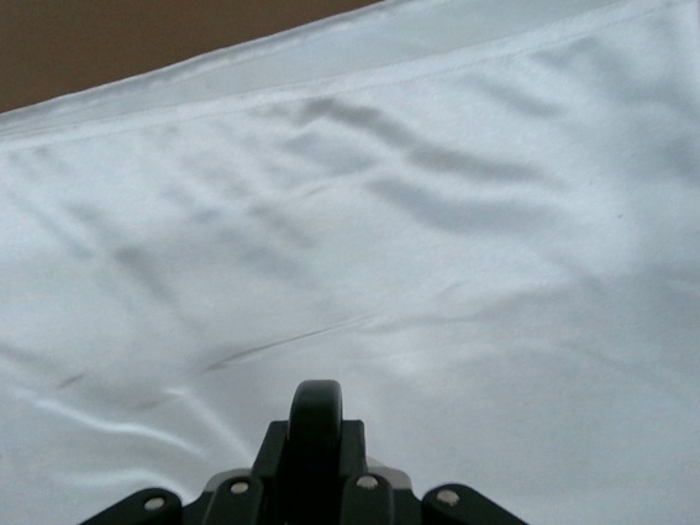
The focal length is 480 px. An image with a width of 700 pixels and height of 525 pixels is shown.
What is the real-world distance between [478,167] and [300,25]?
125 millimetres

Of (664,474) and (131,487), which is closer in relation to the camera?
(664,474)

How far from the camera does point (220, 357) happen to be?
0.954 feet

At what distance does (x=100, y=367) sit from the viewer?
296mm

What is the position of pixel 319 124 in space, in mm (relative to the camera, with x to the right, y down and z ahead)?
(-17, -77, 268)

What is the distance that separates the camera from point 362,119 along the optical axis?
266 millimetres

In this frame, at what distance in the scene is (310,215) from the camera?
275 mm

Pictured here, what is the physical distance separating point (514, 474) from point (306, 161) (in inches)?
8.92

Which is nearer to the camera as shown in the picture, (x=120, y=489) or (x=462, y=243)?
(x=462, y=243)

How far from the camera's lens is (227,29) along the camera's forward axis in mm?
265

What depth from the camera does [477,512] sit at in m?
0.103

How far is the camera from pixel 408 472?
0.965ft

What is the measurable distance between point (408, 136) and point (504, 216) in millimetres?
70

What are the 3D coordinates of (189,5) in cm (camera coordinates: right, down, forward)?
(-8.9, -14.2, 26.5)

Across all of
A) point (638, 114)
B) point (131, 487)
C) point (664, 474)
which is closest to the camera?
point (638, 114)

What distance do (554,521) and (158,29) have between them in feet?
1.234

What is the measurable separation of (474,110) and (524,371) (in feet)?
0.499

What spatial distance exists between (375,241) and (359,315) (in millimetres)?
45

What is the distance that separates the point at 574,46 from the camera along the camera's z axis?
252 millimetres

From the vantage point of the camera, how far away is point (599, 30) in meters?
0.250

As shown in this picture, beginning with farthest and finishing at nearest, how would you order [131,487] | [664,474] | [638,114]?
[131,487]
[664,474]
[638,114]

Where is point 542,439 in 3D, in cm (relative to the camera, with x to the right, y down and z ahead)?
(11.6, 10.7, 28.6)

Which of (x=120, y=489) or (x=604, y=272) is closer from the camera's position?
(x=604, y=272)
